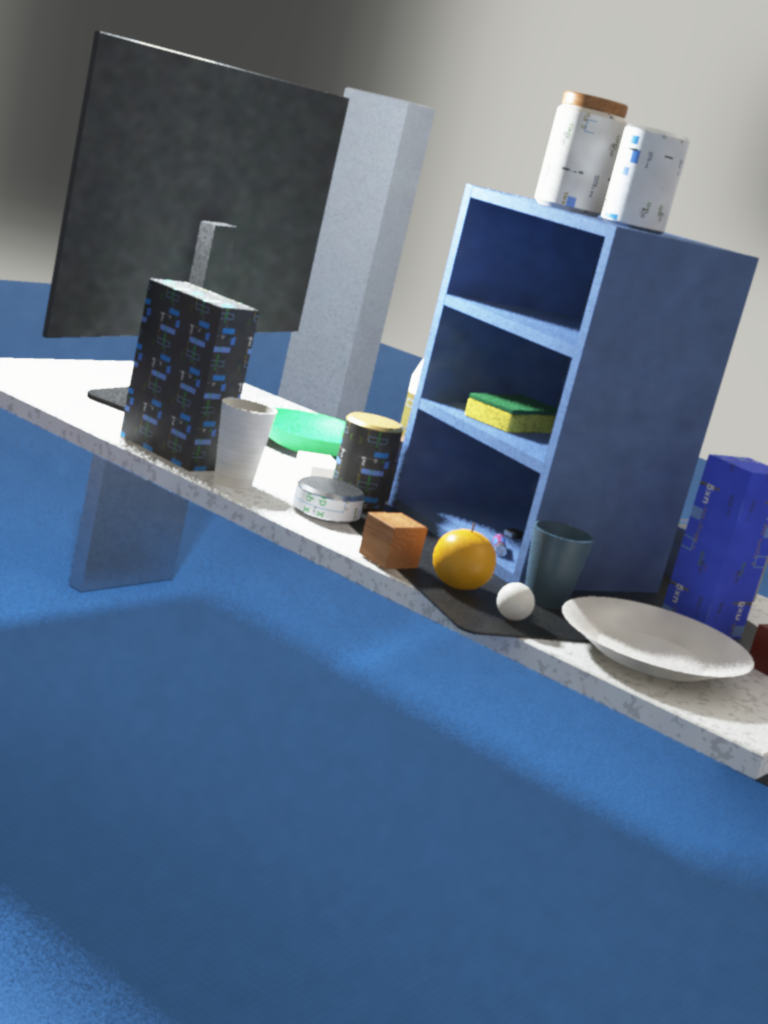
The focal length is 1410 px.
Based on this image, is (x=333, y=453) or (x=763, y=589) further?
(x=763, y=589)

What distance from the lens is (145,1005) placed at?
174.0 centimetres

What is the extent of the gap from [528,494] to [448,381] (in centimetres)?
23.0

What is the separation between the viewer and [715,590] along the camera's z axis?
62.21 inches

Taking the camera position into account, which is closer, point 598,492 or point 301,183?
point 598,492

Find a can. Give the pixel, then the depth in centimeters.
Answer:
[368, 456], 176.4 centimeters

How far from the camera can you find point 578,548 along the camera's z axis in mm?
1549

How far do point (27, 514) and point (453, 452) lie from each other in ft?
6.04

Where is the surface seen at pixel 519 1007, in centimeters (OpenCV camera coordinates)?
(18.4, 67.4, 192.4)

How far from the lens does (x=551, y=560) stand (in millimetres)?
1554

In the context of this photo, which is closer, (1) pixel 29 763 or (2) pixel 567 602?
(2) pixel 567 602

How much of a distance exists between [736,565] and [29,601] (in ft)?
5.69

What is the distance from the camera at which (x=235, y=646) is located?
292.9cm

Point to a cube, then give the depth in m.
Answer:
(392, 540), 1.563 m

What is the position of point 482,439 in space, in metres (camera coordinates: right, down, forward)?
(0.118, -0.087, 1.687)

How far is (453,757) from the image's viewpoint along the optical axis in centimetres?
265.5

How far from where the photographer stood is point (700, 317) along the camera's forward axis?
5.314ft

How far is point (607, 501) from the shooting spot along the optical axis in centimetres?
164.4

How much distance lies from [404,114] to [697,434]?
1.92 metres
